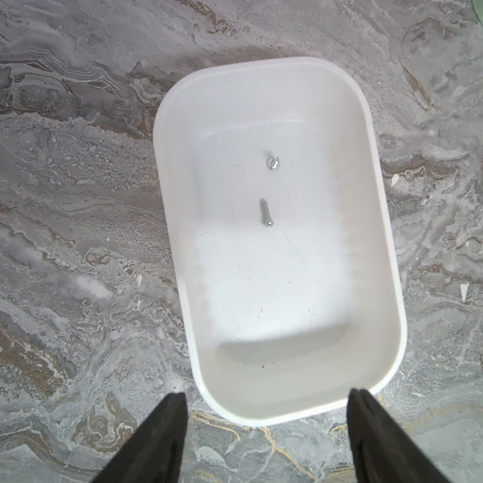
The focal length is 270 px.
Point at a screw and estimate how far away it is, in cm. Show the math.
Location: (264, 205)
Endpoints: (260, 199), (269, 227)
Size in the image = sqrt((269 - 260)^2 + (227 - 199)^2) = 29 px
True size ≈ 2.6 cm
Depth = focal length * true size / size in the image = 270 * 2.6 / 29 = 24.2 cm
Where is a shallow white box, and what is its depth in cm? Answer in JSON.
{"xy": [291, 297], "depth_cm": 25.6}
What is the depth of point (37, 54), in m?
0.238
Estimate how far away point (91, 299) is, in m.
0.239
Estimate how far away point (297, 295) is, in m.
0.257
